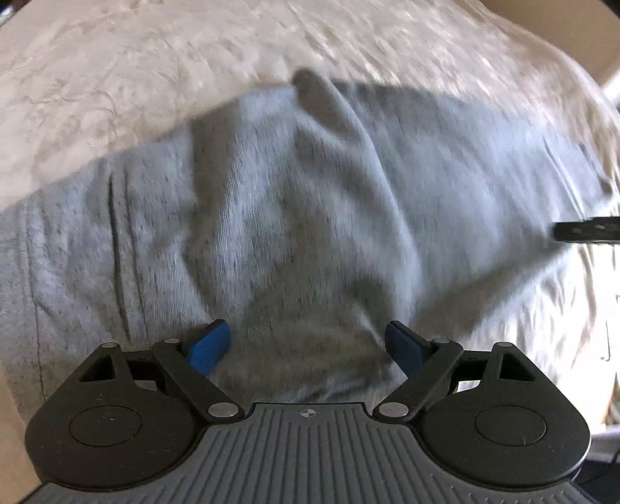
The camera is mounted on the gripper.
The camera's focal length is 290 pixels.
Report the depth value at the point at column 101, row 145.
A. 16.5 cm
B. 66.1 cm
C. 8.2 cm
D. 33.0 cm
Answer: A
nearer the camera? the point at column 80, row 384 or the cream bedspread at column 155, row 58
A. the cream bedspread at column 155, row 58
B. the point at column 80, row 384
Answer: B
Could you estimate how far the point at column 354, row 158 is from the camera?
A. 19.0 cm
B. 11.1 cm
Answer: A
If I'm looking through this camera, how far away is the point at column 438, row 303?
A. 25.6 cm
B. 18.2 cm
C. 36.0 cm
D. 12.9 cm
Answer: B
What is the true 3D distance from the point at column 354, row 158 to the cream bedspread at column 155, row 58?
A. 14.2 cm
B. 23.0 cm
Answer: B
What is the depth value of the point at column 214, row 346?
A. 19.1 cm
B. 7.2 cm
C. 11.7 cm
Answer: C
